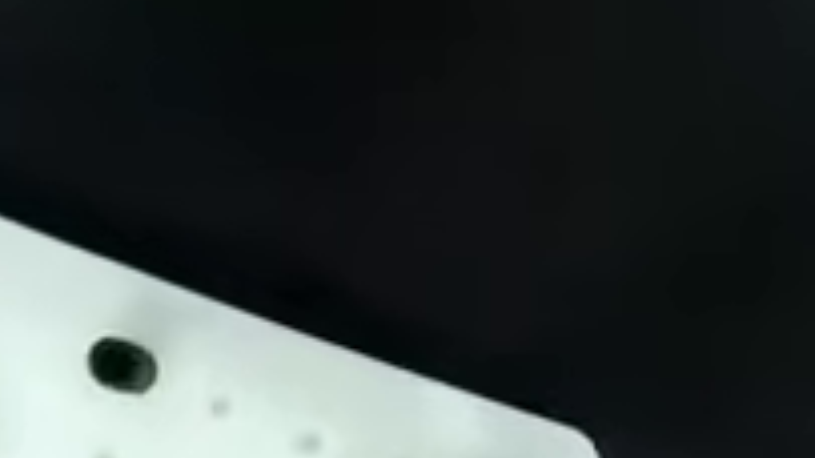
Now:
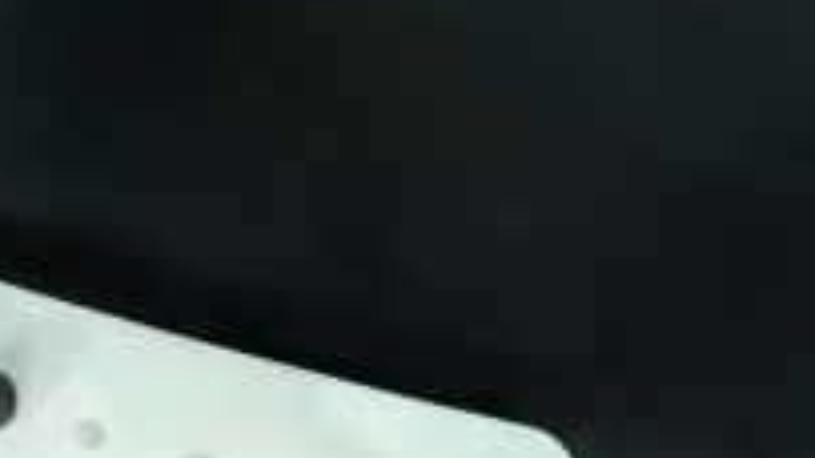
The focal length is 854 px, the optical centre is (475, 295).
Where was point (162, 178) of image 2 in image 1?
[291, 205]
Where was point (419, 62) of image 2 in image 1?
[504, 131]
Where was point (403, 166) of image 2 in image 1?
[486, 214]
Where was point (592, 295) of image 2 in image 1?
[626, 328]
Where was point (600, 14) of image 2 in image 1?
[650, 103]
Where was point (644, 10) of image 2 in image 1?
[686, 102]
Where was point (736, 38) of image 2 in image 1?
[759, 130]
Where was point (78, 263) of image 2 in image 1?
[216, 266]
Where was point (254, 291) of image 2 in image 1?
[361, 302]
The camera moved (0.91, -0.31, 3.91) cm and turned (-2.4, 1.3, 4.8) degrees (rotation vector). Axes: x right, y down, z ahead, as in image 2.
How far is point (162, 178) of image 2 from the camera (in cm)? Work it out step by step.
In image 1: (291, 205)
Lens distortion: too large to triangulate
Depth: about 14.3 cm
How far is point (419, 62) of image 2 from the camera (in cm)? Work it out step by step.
In image 1: (504, 131)
Lens distortion: small
Without the rotation = (504, 131) rotated by (2.4, -1.3, -4.8) degrees = (469, 93)
Disparity in x = 469 - 419 = 50 px
Pixels from centre = 469 - 475 = -6 px
Depth = (focal length * move right - pixels from centre * move ahead) / disparity = (854 * 0.91 - (-6) * 3.91) / 50 = (777.14 - (-23.46)) / 50 = 800.6 / 50 = 16.0 cm
